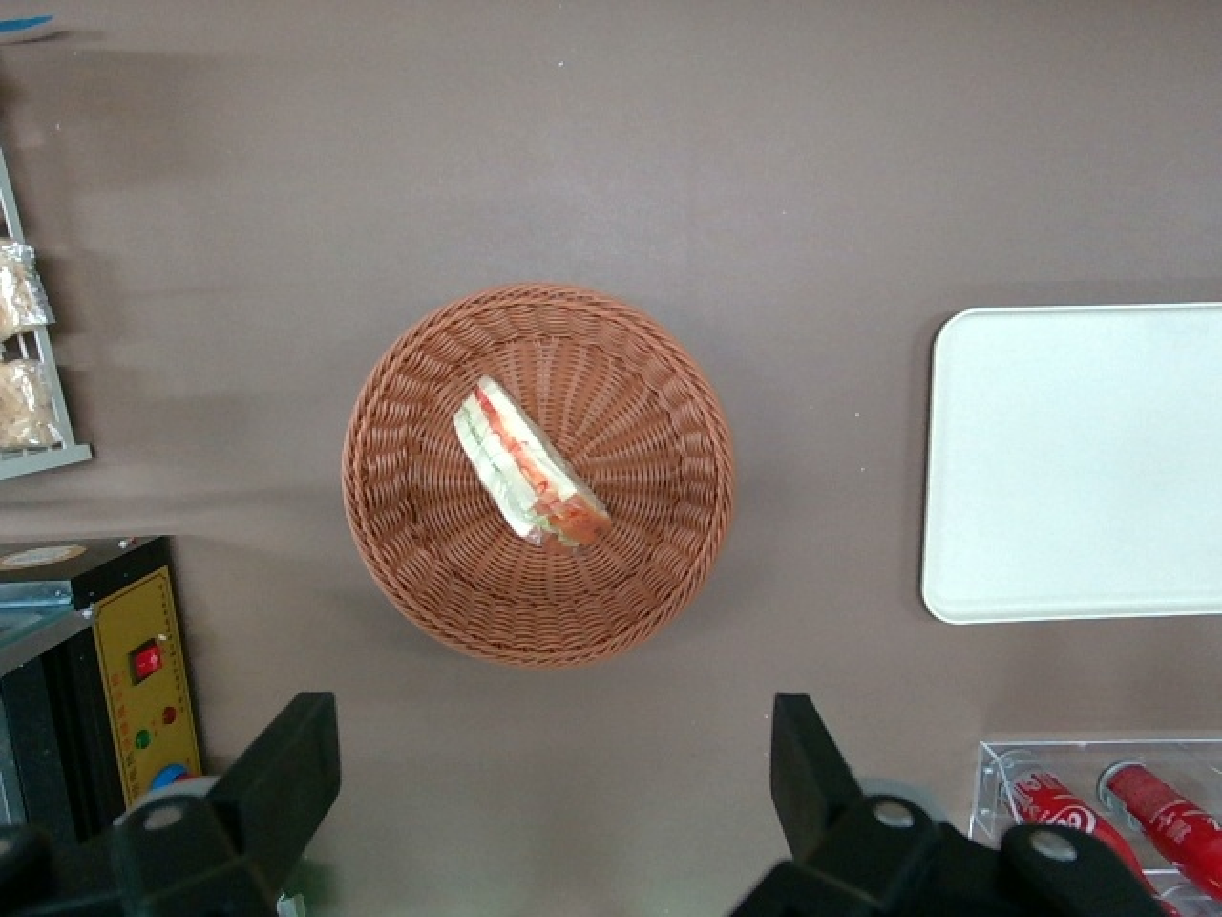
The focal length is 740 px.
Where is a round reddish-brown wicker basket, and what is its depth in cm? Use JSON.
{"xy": [401, 554], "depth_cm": 57.9}
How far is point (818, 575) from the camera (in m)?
0.629
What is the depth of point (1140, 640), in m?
0.646
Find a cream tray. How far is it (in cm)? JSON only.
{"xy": [1081, 461], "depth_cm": 61.4}
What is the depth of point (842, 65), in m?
0.557
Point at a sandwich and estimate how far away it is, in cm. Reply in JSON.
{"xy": [527, 465], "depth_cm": 50.2}
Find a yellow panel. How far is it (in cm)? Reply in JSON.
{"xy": [136, 669], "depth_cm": 54.8}
